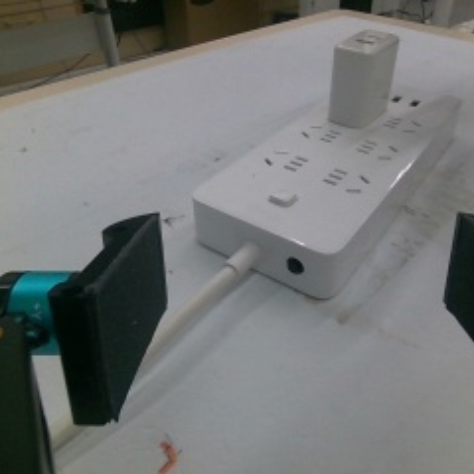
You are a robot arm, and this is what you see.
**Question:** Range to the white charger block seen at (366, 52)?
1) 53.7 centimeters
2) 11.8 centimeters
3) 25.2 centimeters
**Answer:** 3) 25.2 centimeters

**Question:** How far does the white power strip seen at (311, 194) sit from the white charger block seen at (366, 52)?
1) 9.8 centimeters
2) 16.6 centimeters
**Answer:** 1) 9.8 centimeters

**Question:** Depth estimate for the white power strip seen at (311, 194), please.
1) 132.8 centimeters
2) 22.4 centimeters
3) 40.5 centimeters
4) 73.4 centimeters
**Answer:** 2) 22.4 centimeters

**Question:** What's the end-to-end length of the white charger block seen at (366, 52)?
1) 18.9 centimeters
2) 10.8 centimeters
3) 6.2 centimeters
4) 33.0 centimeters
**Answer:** 3) 6.2 centimeters

